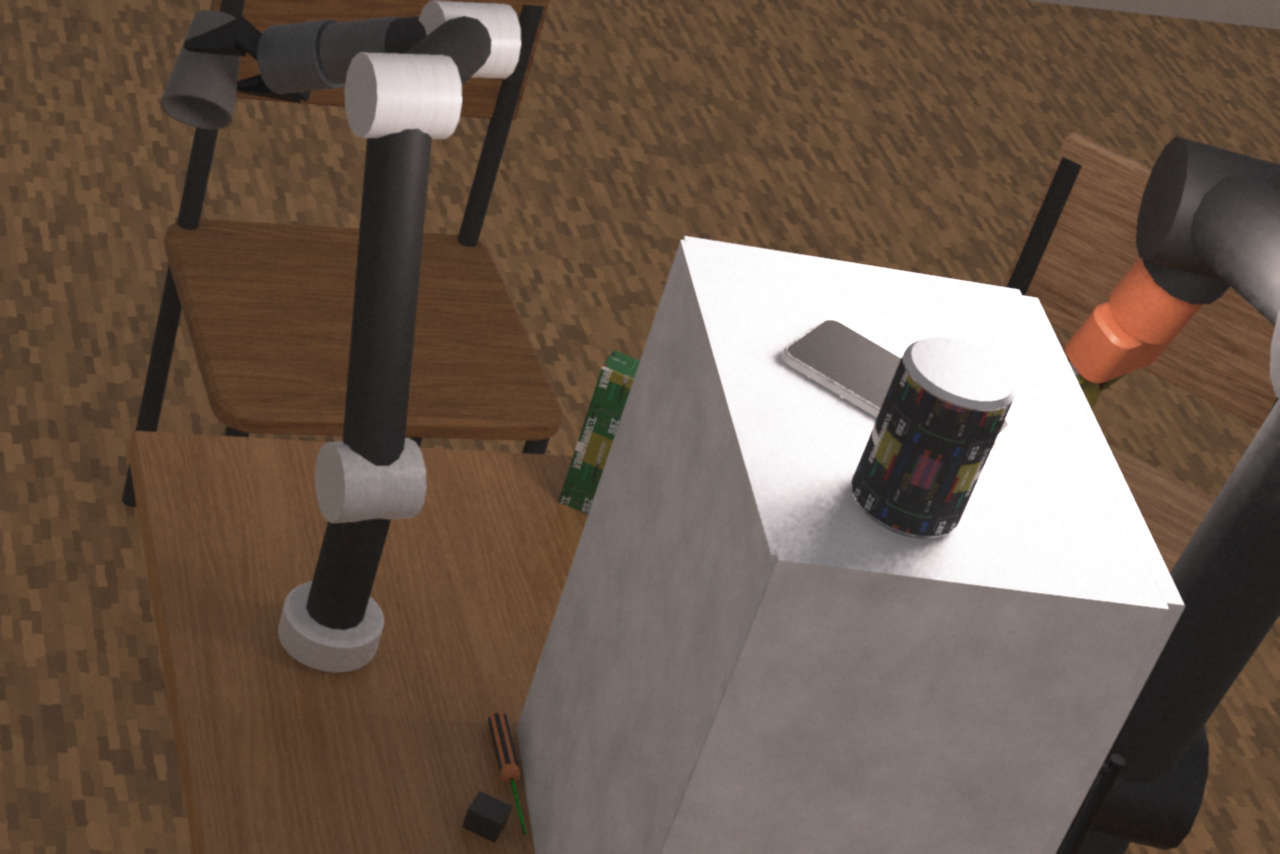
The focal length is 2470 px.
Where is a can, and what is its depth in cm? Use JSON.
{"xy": [932, 437], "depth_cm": 151.4}
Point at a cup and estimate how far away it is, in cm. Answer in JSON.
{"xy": [203, 80], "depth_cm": 222.9}
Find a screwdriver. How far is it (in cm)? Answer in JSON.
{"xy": [506, 755], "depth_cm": 200.1}
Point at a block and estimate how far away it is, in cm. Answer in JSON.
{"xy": [487, 816], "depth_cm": 193.3}
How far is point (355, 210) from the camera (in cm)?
419.4
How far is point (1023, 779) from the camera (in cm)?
165.3
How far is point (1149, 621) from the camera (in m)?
1.580
